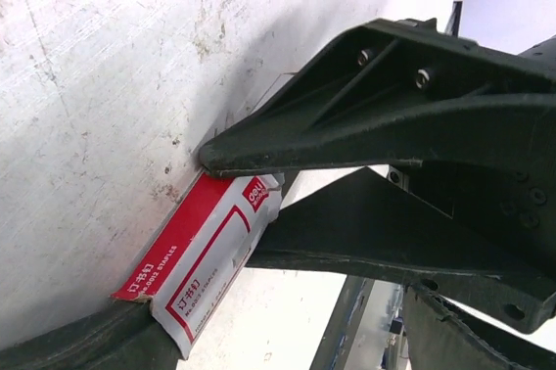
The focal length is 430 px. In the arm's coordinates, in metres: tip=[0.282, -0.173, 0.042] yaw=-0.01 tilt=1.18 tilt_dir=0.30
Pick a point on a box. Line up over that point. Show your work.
Box: at (195, 258)
Going straight down, the gripper lands at: (195, 260)
Offset right in the picture: about -0.018 m
Offset up in the picture: about 0.018 m
Picture right, in the arm's axes = (cos(yaw), sin(yaw)) = (cos(-0.01), sin(-0.01)) = (1.000, -0.010)
Picture up, in the arm's axes = (-sin(yaw), cos(yaw)) = (0.010, 1.000)
Move = offset right * picture right + offset up * picture up = -0.018 * (1.000, -0.010) + 0.018 * (0.010, 1.000) = (-0.018, 0.018) m
Goal = tip + move = (0.282, -0.173) + (-0.018, 0.018) = (0.264, -0.155) m
Length of the move = sqrt((-0.018)^2 + 0.018^2) = 0.025 m
Lined up already (within 0.02 m)? 0.025 >= 0.02, so no
